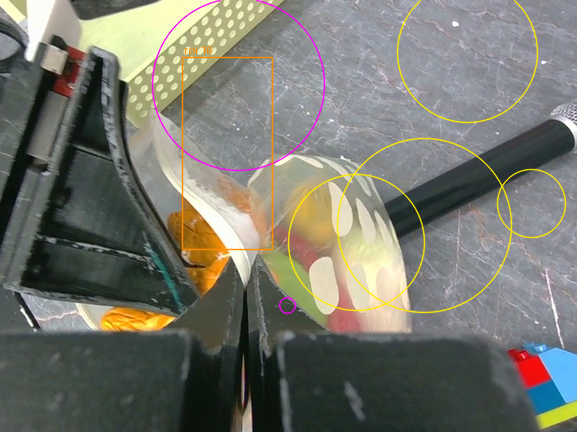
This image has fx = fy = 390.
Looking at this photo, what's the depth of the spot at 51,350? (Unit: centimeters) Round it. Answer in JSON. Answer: {"result_cm": 3}
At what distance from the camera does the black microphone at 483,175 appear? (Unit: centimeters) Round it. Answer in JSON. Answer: {"result_cm": 37}
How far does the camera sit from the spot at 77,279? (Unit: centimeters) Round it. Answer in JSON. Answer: {"result_cm": 16}
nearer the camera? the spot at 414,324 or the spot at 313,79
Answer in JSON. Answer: {"result": "spot at 414,324"}
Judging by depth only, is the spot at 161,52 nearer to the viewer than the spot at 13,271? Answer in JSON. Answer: {"result": false}
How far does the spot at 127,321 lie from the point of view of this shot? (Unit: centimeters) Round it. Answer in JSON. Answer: {"result_cm": 18}
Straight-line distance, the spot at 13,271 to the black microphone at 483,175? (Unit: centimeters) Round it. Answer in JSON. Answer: {"result_cm": 37}
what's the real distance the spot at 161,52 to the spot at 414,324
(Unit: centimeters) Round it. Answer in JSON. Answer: {"result_cm": 35}
